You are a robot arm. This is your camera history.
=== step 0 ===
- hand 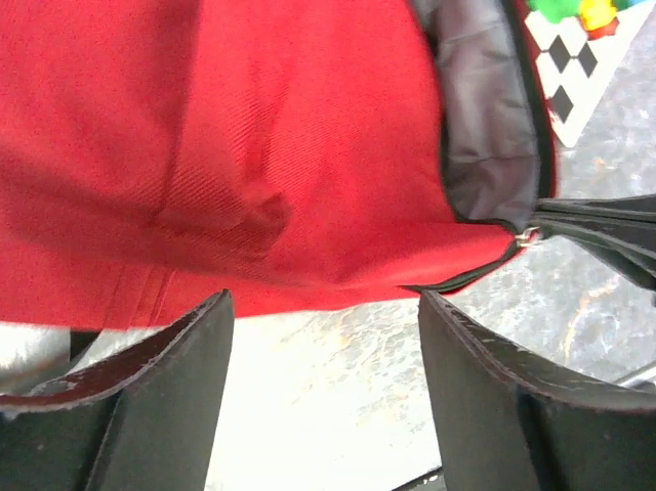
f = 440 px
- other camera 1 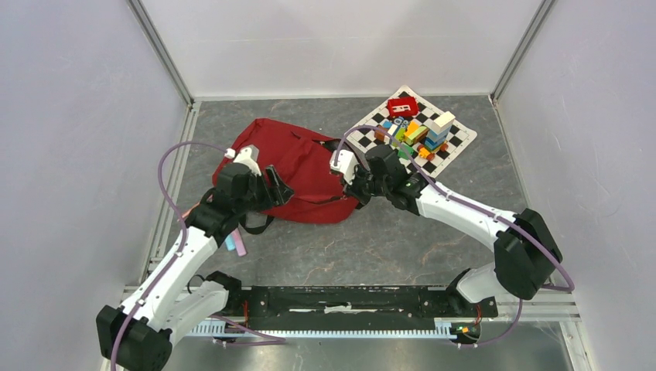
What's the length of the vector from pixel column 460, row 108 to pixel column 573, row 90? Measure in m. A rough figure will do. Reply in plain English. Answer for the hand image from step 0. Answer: Straight-line distance, pixel column 460, row 108 to pixel column 573, row 90: 0.24 metres.
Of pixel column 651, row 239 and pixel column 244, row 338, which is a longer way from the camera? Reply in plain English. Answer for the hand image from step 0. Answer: Of the pair pixel column 651, row 239 and pixel column 244, row 338, the one farther out is pixel column 244, row 338.
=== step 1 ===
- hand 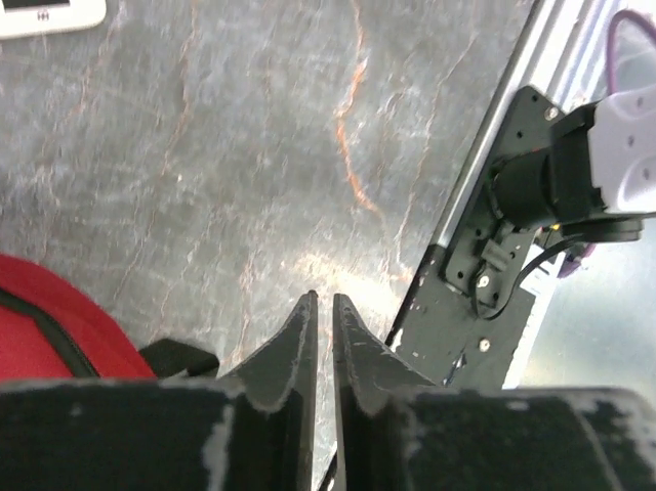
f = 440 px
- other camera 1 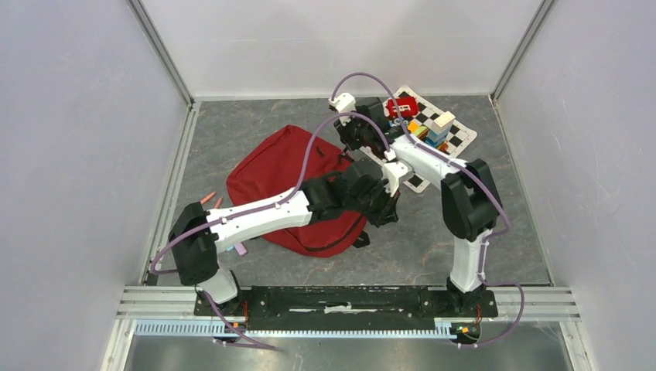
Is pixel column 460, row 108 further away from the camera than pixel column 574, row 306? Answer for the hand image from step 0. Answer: No.
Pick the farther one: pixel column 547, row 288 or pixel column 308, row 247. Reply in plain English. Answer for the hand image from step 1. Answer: Looking at pixel column 547, row 288 and pixel column 308, row 247, the one further back is pixel column 547, row 288.
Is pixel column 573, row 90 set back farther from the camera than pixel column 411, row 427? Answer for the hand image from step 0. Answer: Yes.
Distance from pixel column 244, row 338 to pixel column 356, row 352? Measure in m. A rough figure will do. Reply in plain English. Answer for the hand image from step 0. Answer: As the crow flies, pixel column 356, row 352 to pixel column 244, row 338 is 0.09 metres.
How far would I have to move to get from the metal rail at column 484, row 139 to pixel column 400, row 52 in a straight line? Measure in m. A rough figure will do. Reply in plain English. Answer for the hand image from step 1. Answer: distance from the metal rail at column 484, row 139 to pixel column 400, row 52 is roughly 0.10 metres
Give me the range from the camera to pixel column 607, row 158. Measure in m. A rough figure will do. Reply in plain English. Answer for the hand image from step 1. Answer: Pixel column 607, row 158 sits 0.24 metres from the camera.
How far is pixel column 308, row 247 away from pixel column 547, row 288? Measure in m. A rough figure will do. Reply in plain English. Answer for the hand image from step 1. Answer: The actual distance between pixel column 308, row 247 and pixel column 547, row 288 is close to 0.23 metres.
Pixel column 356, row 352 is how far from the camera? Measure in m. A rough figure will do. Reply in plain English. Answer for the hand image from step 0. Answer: The camera is separated from pixel column 356, row 352 by 0.35 metres.
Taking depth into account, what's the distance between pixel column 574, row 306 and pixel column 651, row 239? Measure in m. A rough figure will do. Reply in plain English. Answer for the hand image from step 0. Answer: The actual distance between pixel column 574, row 306 and pixel column 651, row 239 is close to 0.32 metres.
